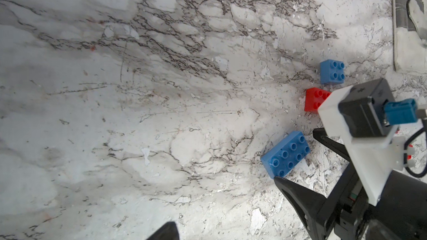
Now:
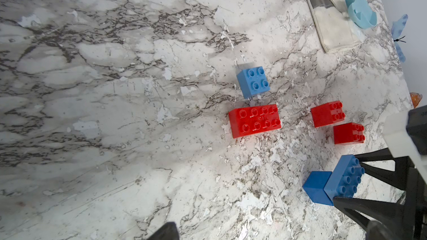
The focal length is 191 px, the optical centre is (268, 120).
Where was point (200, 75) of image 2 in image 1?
[295, 53]
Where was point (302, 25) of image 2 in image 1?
[382, 39]
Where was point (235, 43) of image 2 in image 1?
[326, 36]
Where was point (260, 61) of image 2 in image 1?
[340, 57]
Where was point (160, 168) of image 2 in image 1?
[253, 110]
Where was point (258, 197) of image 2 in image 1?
[308, 165]
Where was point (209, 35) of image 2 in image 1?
[310, 24]
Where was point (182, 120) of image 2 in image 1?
[275, 81]
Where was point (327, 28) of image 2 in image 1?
[404, 49]
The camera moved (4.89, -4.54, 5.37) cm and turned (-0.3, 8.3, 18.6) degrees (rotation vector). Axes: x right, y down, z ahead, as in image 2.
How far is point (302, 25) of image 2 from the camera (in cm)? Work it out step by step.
In image 1: (382, 39)
Lens distortion: small, but non-square pixels can throw off triangulation
Depth by eye ≈ 35.2 cm
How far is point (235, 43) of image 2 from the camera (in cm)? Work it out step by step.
In image 1: (326, 36)
Lens distortion: small, but non-square pixels can throw off triangulation
Depth by eye ≈ 26.2 cm
